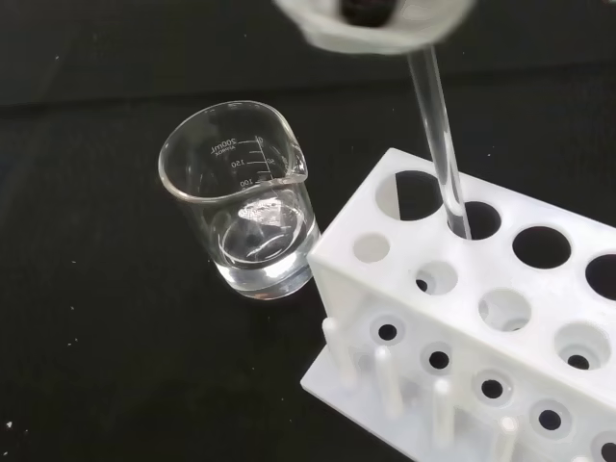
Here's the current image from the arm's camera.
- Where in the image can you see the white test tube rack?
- x=480, y=326
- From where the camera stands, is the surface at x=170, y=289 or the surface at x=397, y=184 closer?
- The surface at x=397, y=184
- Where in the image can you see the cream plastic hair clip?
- No cream plastic hair clip in view
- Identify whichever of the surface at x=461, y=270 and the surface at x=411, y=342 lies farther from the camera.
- The surface at x=411, y=342
